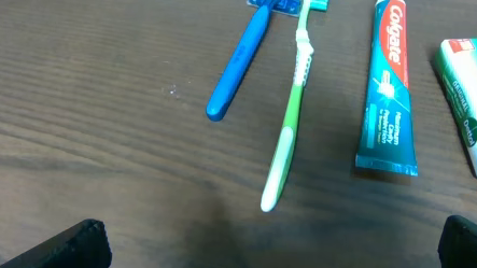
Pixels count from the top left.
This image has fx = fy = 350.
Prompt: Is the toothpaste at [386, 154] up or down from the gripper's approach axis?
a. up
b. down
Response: b

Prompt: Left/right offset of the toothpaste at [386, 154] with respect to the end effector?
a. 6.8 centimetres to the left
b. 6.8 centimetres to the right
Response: b

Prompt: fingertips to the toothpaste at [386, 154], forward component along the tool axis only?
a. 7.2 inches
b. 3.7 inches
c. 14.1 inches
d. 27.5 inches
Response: b

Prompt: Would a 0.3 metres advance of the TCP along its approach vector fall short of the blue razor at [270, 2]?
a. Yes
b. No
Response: b

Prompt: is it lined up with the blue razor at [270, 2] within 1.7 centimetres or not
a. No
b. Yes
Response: a

